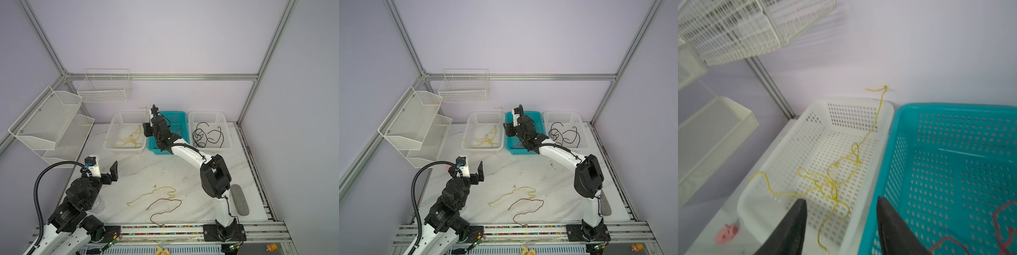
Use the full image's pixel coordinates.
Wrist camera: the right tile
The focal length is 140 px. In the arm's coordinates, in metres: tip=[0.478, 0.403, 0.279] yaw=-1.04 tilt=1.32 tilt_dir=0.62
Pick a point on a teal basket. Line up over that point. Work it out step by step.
Teal basket: pixel (969, 106)
Spot straight below the gripper: (874, 249)
Offset right in the picture: about 0.225 m
Offset up in the picture: about 0.190 m
Picture right, in the arm's axes = (cos(yaw), sin(yaw)) = (cos(-1.04), sin(-1.04)) = (0.506, -0.862)
Picture up, in the arm's axes = (-sin(yaw), cos(yaw)) = (0.862, 0.506)
Move = offset right * picture right + offset up * picture up = 0.225 * (0.506, -0.862) + 0.190 * (0.862, 0.506) = (0.278, -0.098) m
Goal = tip + move = (0.478, 0.403) + (0.278, -0.098) = (0.756, 0.305) m
Distance to move = sqrt(0.278^2 + (-0.098)^2) = 0.295 m
Lined up before moving (within 0.02 m)? 0.295 >= 0.02, so no
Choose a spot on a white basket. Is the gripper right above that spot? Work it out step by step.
White basket: pixel (884, 141)
Spot straight below the gripper: (874, 249)
Offset right in the picture: about 0.052 m
Offset up in the picture: about 0.155 m
Picture right, in the arm's axes = (cos(yaw), sin(yaw)) = (cos(-1.04), sin(-1.04)) = (0.506, -0.862)
Picture up, in the arm's axes = (-sin(yaw), cos(yaw)) = (0.862, 0.506)
Move = offset right * picture right + offset up * picture up = 0.052 * (0.506, -0.862) + 0.155 * (0.862, 0.506) = (0.160, 0.034) m
Goal = tip + move = (0.478, 0.403) + (0.160, 0.034) = (0.638, 0.437) m
Distance to move = sqrt(0.160^2 + 0.034^2) = 0.164 m
Lined up (within 0.02 m)? 0.164 >= 0.02, so no
